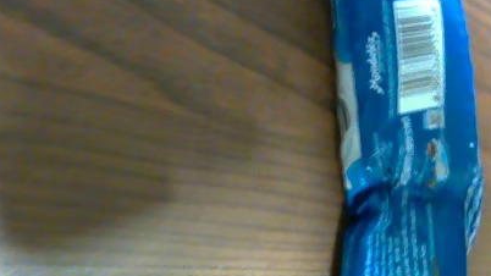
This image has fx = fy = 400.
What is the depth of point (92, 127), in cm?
11.1
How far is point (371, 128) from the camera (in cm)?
13.5
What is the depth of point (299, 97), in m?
0.144
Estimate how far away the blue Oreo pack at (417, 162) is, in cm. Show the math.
Physical size: about 4.8 cm
Edges: (344, 165), (479, 161)
Apparent size = sqrt((479 - 344)^2 + (165 - 161)^2) = 135 px
Distance = focal length * physical size / apparent size = 400 * 4.8 / 135 = 14.2 cm
